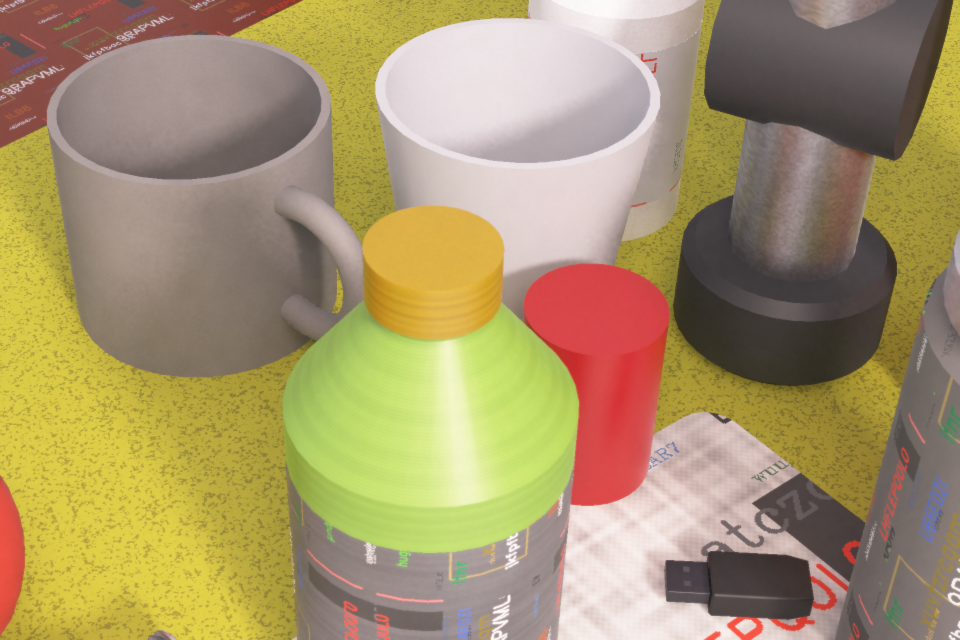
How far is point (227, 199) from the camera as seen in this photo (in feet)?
1.579

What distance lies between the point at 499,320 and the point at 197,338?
190 millimetres

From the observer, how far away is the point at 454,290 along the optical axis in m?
0.328

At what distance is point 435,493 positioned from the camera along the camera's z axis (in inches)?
13.39

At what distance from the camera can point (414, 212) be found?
348 mm

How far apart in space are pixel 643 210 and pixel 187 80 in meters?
0.168

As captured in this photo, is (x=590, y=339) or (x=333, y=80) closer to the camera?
(x=590, y=339)

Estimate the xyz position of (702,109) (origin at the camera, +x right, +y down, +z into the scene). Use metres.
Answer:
(0.092, -0.087, 0.659)

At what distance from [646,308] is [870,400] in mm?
108

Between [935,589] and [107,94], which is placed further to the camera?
[107,94]

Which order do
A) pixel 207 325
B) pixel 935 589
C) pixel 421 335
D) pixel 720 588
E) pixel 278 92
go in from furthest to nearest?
pixel 278 92, pixel 207 325, pixel 720 588, pixel 935 589, pixel 421 335

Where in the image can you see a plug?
(743, 585)

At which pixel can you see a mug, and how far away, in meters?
(201,239), 0.488 meters

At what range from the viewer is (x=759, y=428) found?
51.2cm

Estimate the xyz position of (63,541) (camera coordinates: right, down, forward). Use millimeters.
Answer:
(-121, 64, 466)

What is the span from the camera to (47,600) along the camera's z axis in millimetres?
449

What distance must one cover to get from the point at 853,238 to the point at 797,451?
0.232 ft

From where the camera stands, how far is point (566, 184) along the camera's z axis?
461 millimetres

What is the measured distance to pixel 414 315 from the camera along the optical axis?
33.1cm
